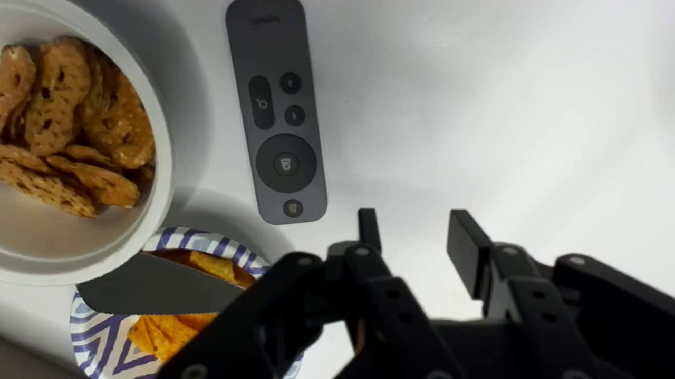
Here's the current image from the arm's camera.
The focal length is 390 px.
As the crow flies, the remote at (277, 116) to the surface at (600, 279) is 189 millimetres.
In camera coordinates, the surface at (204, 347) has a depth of 85 millimetres.
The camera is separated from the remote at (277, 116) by 243 millimetres.
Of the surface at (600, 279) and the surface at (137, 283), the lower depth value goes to the surface at (600, 279).
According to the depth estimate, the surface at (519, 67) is 241 millimetres from the camera.
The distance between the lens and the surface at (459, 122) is 251 millimetres.
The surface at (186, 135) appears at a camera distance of 250 millimetres.
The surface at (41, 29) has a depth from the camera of 208 millimetres.
